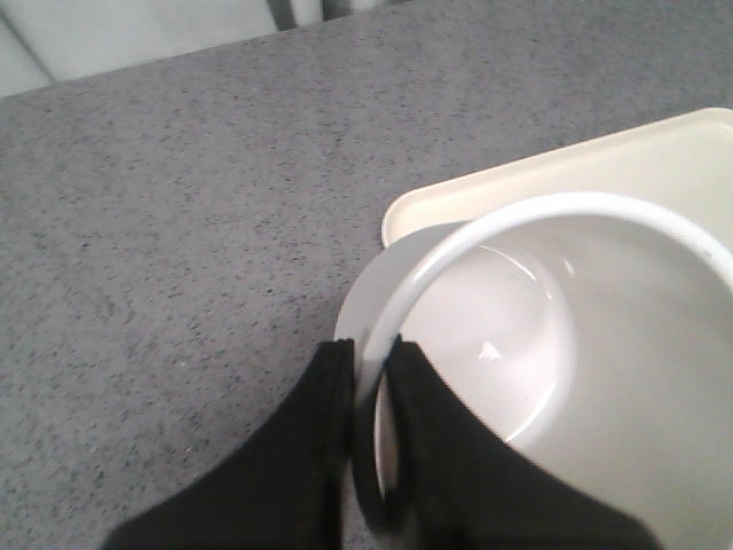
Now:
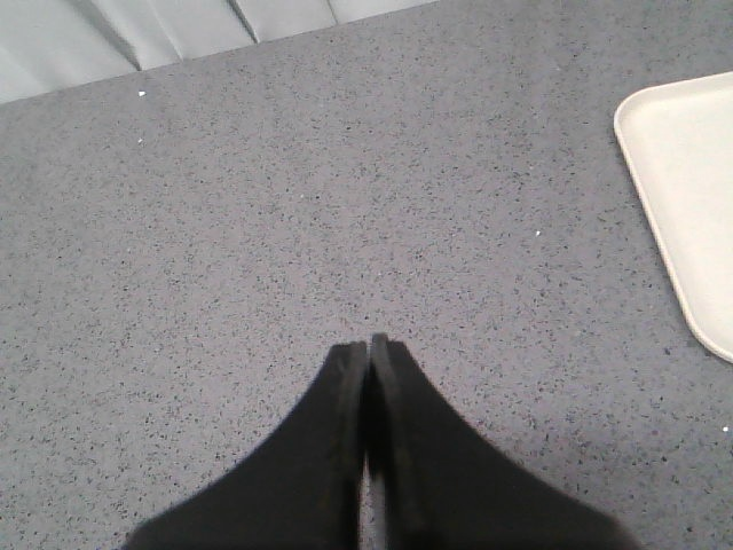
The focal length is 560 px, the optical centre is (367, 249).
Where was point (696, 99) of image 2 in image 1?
[456, 196]
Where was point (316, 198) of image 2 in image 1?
[57, 352]
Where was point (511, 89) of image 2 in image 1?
[277, 184]
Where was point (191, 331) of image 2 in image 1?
out of view
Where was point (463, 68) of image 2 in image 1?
[219, 154]
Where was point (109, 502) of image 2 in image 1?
out of view
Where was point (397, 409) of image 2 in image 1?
on the gripper
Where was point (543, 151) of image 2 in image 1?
[319, 265]
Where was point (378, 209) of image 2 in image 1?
[141, 359]
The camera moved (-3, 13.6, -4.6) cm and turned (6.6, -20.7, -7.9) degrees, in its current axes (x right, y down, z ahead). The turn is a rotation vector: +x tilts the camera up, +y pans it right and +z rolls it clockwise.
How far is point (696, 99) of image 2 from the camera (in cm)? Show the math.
In image 1: (456, 196)
Lens distortion: small
Corrected for the turn = (456, 196) rotated by (-6.6, 20.7, 7.9) degrees = (689, 288)
Parallax in y = 288 - 99 = 189 px
Pixels from centre = 288 - 249 = 39 px
Depth = (focal length × move down - pixels from centre × move ahead) / parallax = (560 × 13.6 - 39 × (-4.6)) / 189 = (7616 - (-179.4)) / 189 = 7795.4 / 189 = 41.2 cm
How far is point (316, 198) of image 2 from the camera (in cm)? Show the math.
In image 1: (57, 352)
Lens distortion: small
Corrected for the turn = (57, 352) rotated by (-6.6, 20.7, 7.9) degrees = (268, 377)
Parallax in y = 377 - 198 = 179 px
Pixels from centre = 377 - 249 = 128 px
Depth = (focal length × move down - pixels from centre × move ahead) / parallax = (560 × 13.6 - 128 × (-4.6)) / 179 = (7616 - (-588.8)) / 179 = 8204.8 / 179 = 45.8 cm
